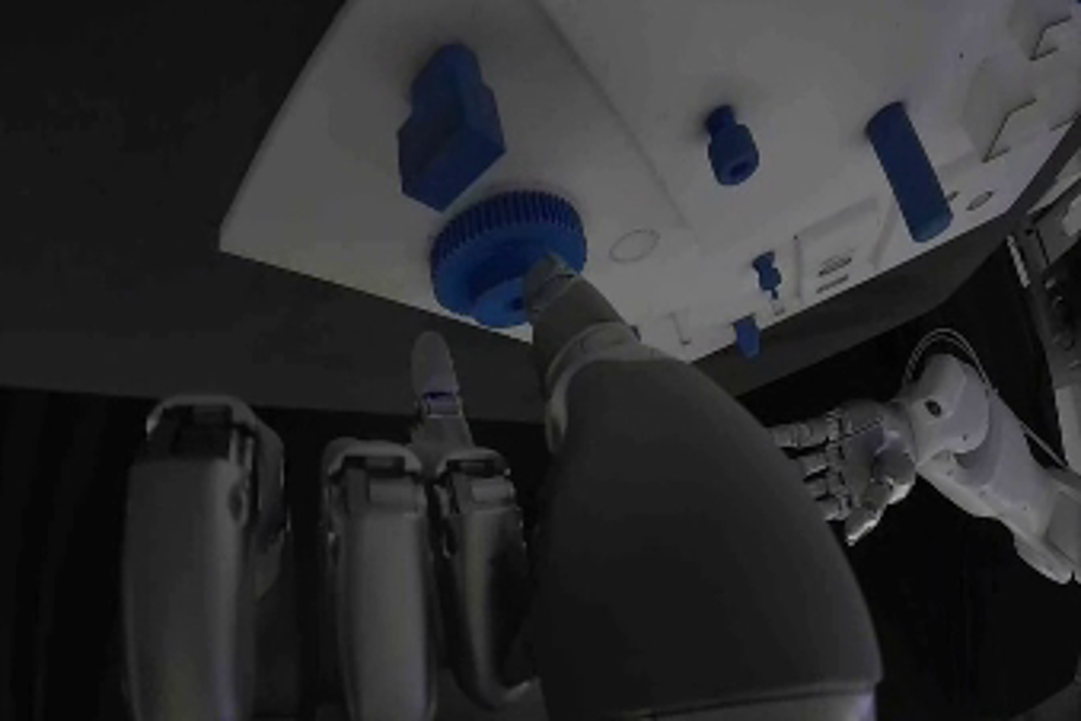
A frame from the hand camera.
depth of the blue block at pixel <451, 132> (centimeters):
8.1
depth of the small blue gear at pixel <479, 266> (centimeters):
14.8
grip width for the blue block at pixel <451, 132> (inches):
1.0
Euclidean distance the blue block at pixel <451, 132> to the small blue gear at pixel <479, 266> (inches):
2.7
